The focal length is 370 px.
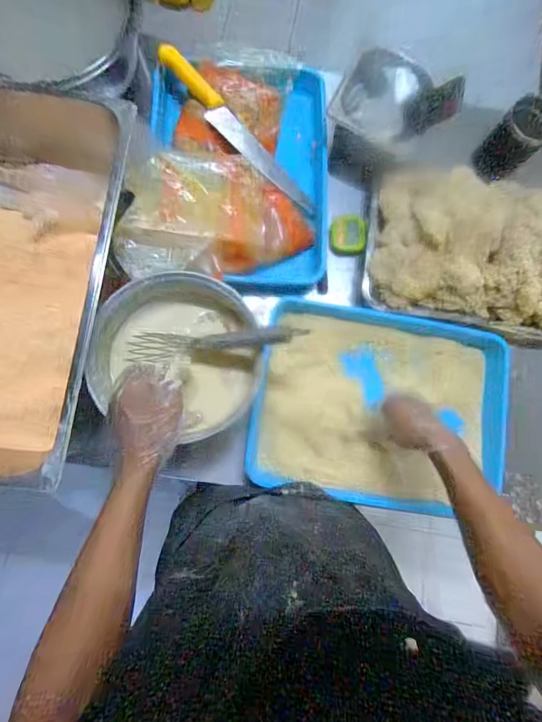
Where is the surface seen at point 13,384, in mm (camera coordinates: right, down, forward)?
(-391, 36, 565)

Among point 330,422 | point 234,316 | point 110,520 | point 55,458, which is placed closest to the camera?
point 110,520

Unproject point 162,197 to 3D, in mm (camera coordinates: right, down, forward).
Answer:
(-166, -249, 566)

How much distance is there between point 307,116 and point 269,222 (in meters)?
0.224

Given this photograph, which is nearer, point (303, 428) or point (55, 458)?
point (55, 458)

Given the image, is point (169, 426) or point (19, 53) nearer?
point (169, 426)

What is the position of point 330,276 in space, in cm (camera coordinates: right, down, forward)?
(10.5, -14.8, 65.3)

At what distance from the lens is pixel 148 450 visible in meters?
0.423

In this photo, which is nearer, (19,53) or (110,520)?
(110,520)

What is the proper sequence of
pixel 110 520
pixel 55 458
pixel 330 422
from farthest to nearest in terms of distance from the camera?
1. pixel 330 422
2. pixel 55 458
3. pixel 110 520

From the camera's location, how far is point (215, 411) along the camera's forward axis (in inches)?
22.00

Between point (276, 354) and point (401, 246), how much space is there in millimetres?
273

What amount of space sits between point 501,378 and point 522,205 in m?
0.285

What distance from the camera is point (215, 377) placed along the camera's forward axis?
1.816 feet

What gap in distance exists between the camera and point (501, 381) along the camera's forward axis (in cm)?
62.7

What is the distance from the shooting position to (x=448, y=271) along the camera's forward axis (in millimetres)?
588

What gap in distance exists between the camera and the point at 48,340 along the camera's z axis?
57.5cm

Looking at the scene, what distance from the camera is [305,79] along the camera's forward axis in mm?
662

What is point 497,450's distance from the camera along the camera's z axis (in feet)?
1.992

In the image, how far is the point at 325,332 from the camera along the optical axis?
2.049 feet

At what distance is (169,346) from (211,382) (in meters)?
0.081

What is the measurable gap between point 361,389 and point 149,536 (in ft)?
1.249

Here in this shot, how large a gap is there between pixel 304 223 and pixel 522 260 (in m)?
0.353
